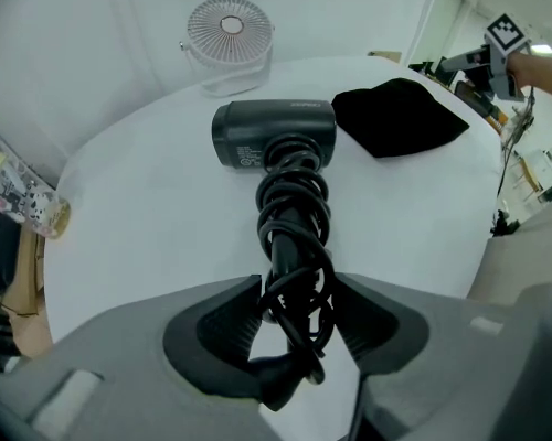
Please tell me the depth of the hair dryer @ (272,133) as seen from the camera. Tell me briefly.
Somewhere near 131 millimeters.
What's the distance between the hair dryer @ (272,133) and the spot at pixel (430,165)? Tell me briefly.
About 244 millimeters, straight-line.
I'd like the distance from the camera to the spot at pixel (378,211). Answer in a sentence.
It's about 162 millimeters away.
Taking depth into account, what's the distance between the spot at pixel (360,287) and the spot at pixel (378,211)? Tell me briefly.
About 113 millimeters apart.
Depth to the spot at pixel (360,287), please. Tell me briefly.
Depth: 82 millimeters.
Less than 500 millimeters between the lens and the spot at pixel (337,141)? Reply YES or NO.
YES
